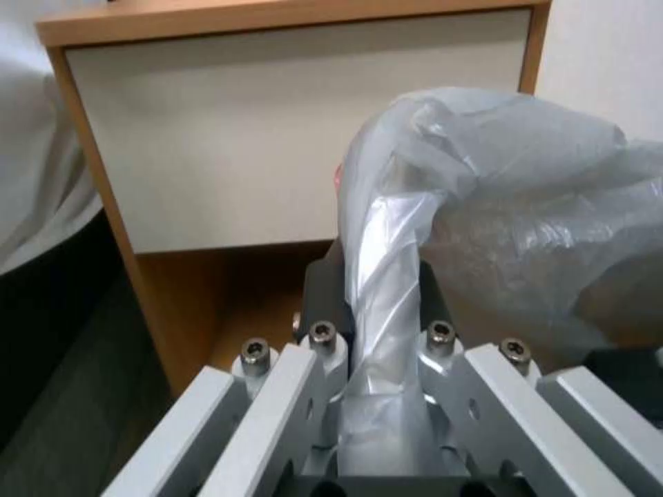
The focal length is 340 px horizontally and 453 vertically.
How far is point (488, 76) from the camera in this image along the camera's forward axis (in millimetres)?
267

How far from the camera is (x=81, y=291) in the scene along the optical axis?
1.311 feet

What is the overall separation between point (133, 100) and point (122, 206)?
3.33 inches

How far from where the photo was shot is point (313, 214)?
32.1 cm

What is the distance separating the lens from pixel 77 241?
14.93 inches

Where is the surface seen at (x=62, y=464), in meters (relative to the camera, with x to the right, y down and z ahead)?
(-0.318, 0.191, 0.396)

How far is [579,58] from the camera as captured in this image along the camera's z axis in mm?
558

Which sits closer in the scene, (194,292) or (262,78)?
(262,78)

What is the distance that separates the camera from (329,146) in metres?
0.29

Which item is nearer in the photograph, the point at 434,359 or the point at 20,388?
the point at 434,359

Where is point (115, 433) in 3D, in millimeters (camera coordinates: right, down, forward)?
(-314, 201, 487)

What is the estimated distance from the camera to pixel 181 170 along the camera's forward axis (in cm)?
30.4

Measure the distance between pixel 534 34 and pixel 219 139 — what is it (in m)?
0.26

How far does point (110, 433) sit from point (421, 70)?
0.53m

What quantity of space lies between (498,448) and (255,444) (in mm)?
53

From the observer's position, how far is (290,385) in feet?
0.26

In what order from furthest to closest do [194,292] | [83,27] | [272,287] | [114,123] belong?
[272,287] → [194,292] → [114,123] → [83,27]

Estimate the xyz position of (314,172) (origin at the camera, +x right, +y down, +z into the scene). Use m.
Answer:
(-0.016, -0.051, 0.303)

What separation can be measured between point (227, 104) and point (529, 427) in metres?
0.27

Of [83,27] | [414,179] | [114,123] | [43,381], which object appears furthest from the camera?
[43,381]

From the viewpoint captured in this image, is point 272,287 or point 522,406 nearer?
point 522,406

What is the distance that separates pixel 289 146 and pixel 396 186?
19.2 centimetres

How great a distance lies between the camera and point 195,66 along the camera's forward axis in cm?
26.4
